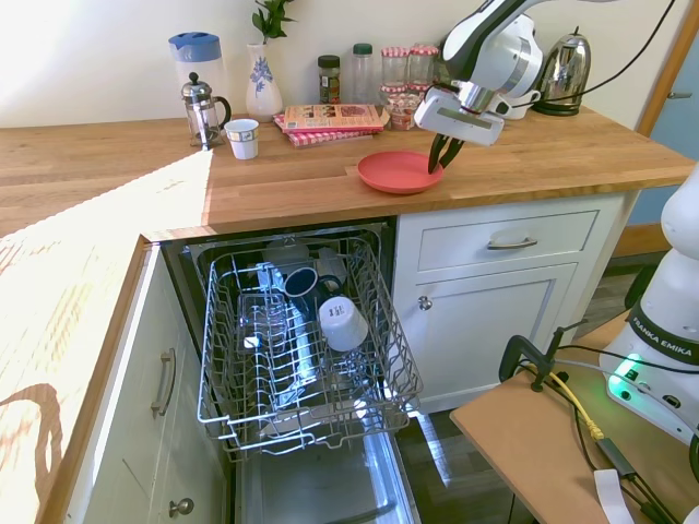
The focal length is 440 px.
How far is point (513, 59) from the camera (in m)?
0.737
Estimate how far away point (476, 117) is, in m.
0.922
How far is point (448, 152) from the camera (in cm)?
98.2
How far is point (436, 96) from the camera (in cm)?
87.1
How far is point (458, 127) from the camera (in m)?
0.925
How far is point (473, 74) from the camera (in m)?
0.752
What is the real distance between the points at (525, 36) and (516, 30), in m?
0.027
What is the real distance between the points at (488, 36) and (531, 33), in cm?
13.7
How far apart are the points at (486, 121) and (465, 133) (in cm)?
5.0
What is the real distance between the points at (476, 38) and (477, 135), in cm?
27.2
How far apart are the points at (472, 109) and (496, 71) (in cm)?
14.9
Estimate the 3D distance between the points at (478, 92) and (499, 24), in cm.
18.8
